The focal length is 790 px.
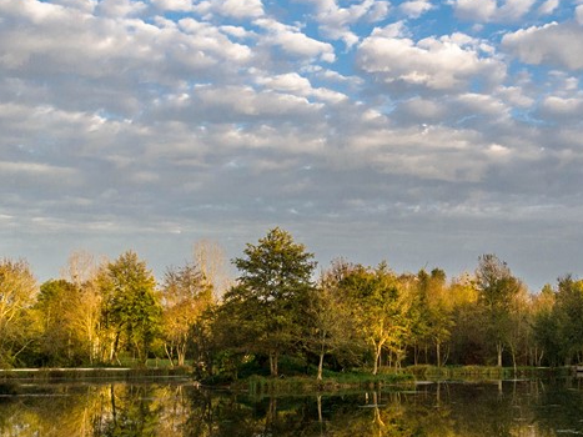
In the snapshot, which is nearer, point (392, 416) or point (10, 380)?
point (392, 416)

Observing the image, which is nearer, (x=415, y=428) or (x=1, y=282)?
(x=415, y=428)

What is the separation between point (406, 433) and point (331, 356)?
4131cm

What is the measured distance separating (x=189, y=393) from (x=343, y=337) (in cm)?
1283

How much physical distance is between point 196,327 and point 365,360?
57.7 ft

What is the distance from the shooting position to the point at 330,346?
6613cm

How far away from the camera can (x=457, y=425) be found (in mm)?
34041

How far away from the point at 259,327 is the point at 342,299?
8.96 metres

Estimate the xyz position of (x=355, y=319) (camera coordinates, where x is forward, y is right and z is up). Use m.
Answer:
(67.68, 5.55, -8.47)

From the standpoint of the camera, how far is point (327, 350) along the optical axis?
66.5m

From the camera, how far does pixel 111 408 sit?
154ft

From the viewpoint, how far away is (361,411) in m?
42.5

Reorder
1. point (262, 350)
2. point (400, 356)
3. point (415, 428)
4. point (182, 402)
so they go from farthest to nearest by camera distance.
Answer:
point (400, 356), point (262, 350), point (182, 402), point (415, 428)

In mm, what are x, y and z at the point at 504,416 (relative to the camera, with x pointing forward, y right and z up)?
(37267, 10186, -9432)

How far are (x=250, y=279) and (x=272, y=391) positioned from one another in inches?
409

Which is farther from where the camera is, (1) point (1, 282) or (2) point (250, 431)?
(1) point (1, 282)

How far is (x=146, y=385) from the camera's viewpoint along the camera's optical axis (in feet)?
246

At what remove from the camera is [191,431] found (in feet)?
113

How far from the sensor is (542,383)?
6658 cm

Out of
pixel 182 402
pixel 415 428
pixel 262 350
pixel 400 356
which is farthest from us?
pixel 400 356

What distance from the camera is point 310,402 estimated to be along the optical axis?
49.7 meters

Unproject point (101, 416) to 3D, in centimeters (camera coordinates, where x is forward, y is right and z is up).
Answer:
(4228, -918, -979)

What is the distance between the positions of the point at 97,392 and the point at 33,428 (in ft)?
85.4
